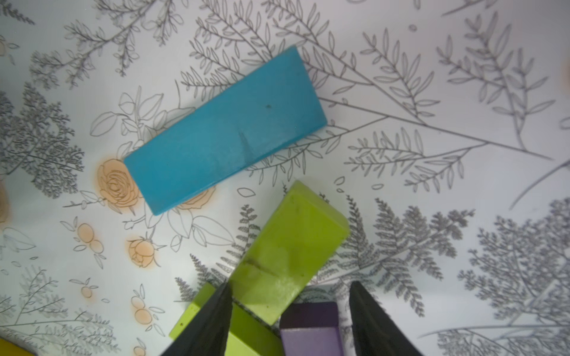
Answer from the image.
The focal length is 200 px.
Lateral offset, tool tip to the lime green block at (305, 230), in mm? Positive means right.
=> 7
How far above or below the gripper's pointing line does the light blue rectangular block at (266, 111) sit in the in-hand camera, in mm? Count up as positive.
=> 75
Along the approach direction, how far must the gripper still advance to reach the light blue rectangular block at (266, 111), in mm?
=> 18
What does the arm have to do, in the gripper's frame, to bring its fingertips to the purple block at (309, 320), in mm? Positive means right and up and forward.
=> 10, -13, -4
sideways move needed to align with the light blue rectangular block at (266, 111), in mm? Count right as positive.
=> -9
